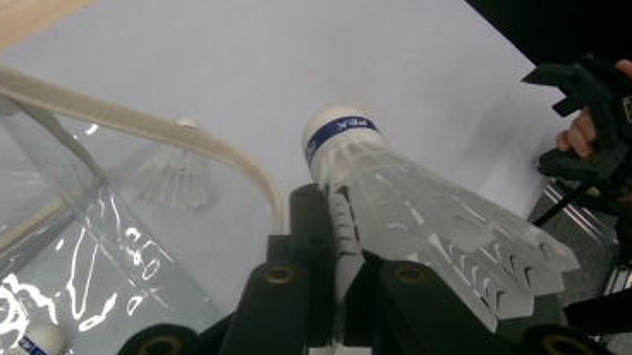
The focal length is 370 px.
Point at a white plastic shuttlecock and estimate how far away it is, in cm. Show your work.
Position in the image: (172, 179)
Edges: (136, 177), (206, 177)
Size in the image = 206 - 136 = 70 px
Real size: about 6.2 cm
Distance = focal length * real size / size in the image = 370 * 6.2 / 70 = 32.8 cm
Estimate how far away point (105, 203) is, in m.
0.322
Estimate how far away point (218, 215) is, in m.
0.345
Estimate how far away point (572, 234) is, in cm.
130.4
